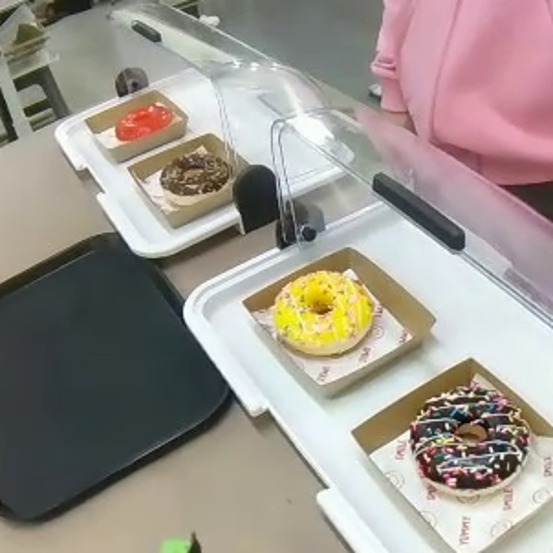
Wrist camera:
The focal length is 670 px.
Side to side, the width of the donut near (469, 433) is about nine centimetres.
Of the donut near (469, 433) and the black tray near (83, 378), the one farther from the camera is the black tray.
